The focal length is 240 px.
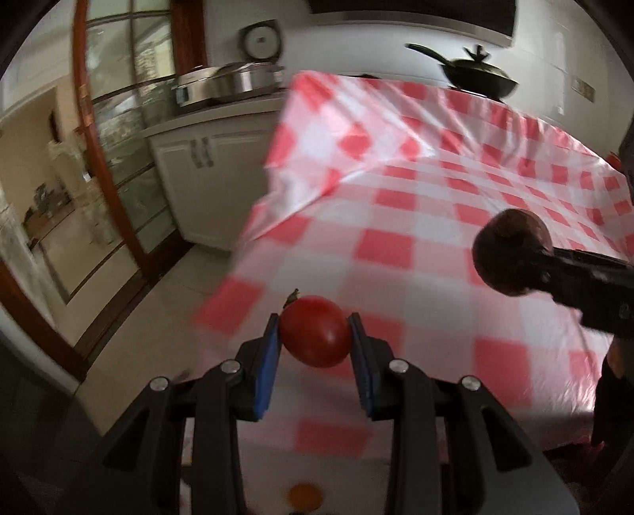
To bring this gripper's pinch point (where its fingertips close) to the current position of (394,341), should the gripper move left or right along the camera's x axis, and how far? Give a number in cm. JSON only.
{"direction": "right", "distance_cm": 5.4}

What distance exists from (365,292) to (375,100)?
0.43 m

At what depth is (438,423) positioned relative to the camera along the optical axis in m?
0.10

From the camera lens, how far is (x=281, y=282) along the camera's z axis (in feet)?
0.66

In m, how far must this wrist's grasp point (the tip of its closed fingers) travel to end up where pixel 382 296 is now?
0.08

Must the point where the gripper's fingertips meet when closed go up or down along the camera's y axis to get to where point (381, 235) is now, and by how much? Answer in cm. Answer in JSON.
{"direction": "up", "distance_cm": 6.0}

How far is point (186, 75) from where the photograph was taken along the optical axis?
32.16 inches

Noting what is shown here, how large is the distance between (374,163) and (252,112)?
469 millimetres

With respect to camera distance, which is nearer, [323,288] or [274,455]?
[274,455]

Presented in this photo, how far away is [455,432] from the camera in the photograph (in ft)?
0.17

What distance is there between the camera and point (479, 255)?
0.12 m

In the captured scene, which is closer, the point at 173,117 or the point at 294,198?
the point at 294,198

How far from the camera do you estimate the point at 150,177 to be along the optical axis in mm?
1089

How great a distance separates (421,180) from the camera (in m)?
0.36

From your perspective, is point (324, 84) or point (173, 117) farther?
point (173, 117)

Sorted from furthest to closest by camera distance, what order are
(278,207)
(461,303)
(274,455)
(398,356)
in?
(278,207) → (461,303) → (398,356) → (274,455)

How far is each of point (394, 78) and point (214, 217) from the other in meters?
1.06

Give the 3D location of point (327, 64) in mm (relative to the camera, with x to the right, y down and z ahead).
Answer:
(54, -932, 881)

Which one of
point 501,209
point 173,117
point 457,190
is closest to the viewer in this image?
point 501,209

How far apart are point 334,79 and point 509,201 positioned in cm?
37.2

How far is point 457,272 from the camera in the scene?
0.20 meters

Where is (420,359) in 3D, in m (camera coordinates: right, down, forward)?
(0.069, 0.065, 0.142)

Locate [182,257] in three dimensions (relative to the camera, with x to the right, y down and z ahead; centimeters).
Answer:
(-83.9, -2.3, 137.3)

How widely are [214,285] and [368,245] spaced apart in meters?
1.11

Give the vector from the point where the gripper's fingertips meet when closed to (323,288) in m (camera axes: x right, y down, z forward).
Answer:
(0.007, -0.013, 0.064)

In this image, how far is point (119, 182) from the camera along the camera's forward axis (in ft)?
2.98

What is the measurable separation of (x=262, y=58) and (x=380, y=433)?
142.1 cm
